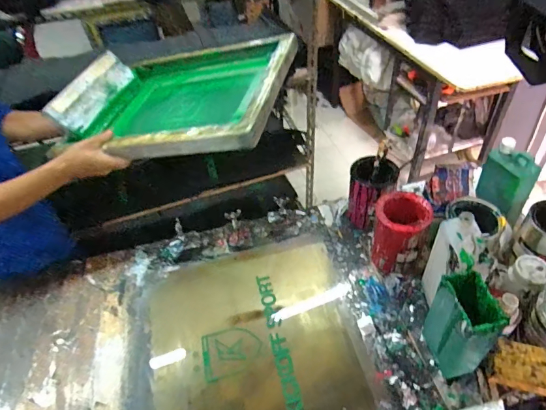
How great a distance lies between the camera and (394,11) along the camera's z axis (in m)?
2.007

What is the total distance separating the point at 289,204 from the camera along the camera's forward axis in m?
0.926

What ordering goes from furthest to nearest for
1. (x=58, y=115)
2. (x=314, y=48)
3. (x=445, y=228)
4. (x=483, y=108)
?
(x=483, y=108) > (x=314, y=48) > (x=58, y=115) > (x=445, y=228)

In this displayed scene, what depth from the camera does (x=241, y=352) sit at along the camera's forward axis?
2.397 feet

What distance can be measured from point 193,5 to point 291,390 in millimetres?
1117

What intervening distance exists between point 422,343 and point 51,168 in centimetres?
83.0

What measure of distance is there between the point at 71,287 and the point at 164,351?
0.287m

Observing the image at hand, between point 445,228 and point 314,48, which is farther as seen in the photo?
point 314,48

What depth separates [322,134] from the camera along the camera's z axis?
8.747 feet

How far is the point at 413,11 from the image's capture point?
1938 mm

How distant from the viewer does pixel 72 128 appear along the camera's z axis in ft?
3.041

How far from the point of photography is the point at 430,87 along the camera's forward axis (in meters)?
1.813

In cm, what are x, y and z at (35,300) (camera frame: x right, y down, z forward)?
(-50.3, 20.4, 86.1)

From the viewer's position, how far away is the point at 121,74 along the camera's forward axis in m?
1.051

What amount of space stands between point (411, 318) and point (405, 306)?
1.09 inches

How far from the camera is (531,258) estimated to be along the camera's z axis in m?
0.662

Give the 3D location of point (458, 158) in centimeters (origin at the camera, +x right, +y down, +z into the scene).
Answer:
(113.2, -28.3, 220.5)

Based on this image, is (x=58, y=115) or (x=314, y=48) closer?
(x=58, y=115)

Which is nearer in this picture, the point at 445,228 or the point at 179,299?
the point at 445,228

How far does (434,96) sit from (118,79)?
4.685 ft

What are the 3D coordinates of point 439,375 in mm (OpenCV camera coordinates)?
(293, 299, 638)

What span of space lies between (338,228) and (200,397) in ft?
1.536

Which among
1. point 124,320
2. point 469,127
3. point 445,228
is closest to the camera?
point 445,228
